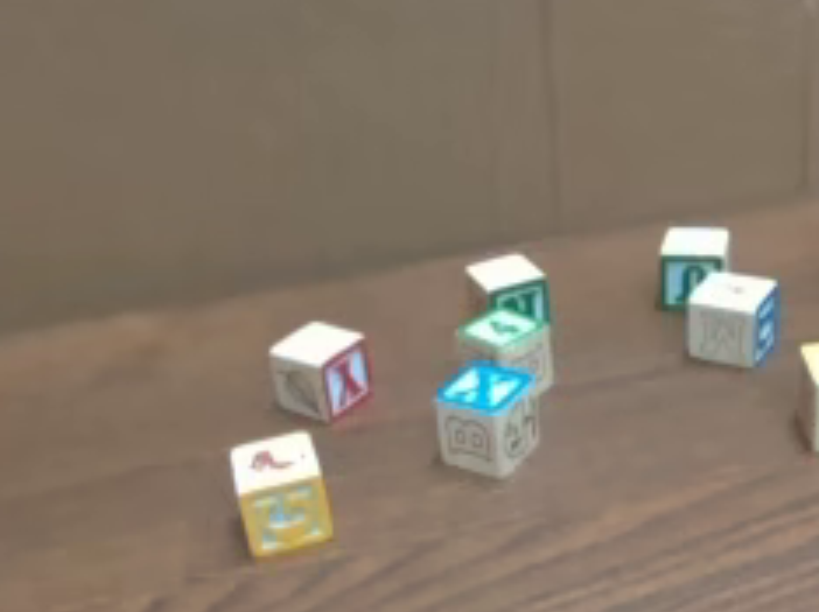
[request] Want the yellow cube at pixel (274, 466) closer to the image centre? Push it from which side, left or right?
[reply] left
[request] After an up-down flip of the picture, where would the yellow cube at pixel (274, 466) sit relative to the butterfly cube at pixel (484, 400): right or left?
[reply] left
